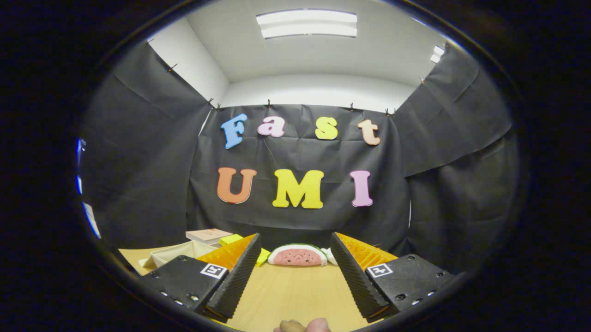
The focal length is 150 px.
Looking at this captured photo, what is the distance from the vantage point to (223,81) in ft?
5.65

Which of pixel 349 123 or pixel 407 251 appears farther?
pixel 349 123

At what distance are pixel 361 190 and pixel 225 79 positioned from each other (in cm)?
258.6

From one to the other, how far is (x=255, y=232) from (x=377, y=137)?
4.117 ft

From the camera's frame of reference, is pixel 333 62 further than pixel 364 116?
Yes

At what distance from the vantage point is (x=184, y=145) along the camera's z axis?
0.99 m

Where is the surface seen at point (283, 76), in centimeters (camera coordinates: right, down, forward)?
(-23.7, -156.7, 178.0)

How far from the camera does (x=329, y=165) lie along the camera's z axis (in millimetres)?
1072

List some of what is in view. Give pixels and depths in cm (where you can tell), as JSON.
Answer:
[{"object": "book", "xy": [208, 235], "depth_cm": 59.3}, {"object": "lit panel", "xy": [307, 24]}, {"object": "person", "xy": [300, 329]}, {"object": "table", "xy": [296, 295]}, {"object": "yellow block", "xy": [231, 239]}]

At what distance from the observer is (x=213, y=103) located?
136.2cm

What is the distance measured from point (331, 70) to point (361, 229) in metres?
2.25

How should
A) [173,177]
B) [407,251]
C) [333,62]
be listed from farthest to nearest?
[333,62] > [173,177] > [407,251]

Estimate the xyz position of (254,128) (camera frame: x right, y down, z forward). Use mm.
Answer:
(-404, -409, 1249)

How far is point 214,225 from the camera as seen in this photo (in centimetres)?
90.6

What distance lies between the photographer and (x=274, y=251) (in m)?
0.60

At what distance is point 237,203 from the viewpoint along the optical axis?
1002 millimetres

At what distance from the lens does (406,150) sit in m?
0.92

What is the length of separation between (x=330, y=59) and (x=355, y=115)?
1.22 metres
